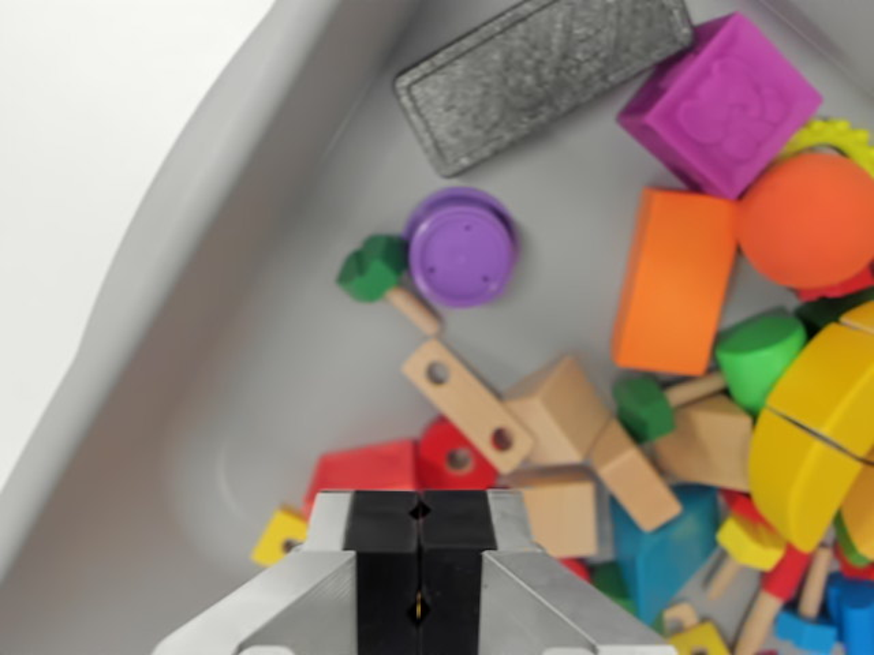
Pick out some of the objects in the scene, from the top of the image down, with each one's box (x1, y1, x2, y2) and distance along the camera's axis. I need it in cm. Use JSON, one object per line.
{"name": "magenta cube block", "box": [619, 14, 822, 199], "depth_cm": 29.2}
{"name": "orange ball", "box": [737, 153, 874, 289], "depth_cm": 29.0}
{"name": "orange rectangular block", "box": [612, 188, 737, 375], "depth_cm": 34.0}
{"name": "yellow block", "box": [767, 323, 874, 456], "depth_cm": 31.1}
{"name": "natural wooden block", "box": [403, 340, 534, 474], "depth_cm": 37.6}
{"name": "natural wooden block", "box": [504, 356, 610, 465], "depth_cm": 36.4}
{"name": "natural wooden block", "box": [653, 394, 752, 491], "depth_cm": 36.7}
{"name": "yellow curved block", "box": [750, 408, 862, 553], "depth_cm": 31.1}
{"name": "red block", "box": [418, 418, 498, 490], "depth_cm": 38.3}
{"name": "natural wooden block", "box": [590, 419, 681, 532], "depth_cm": 35.0}
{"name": "red block", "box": [303, 439, 419, 516], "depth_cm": 36.2}
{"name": "natural wooden block", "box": [522, 471, 598, 558], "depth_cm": 38.1}
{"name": "blue block", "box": [610, 486, 720, 625], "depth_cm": 35.4}
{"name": "yellow block", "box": [250, 506, 307, 566], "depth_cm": 39.1}
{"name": "yellow block", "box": [717, 513, 787, 570], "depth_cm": 37.7}
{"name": "red block", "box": [762, 544, 811, 602], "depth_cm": 40.0}

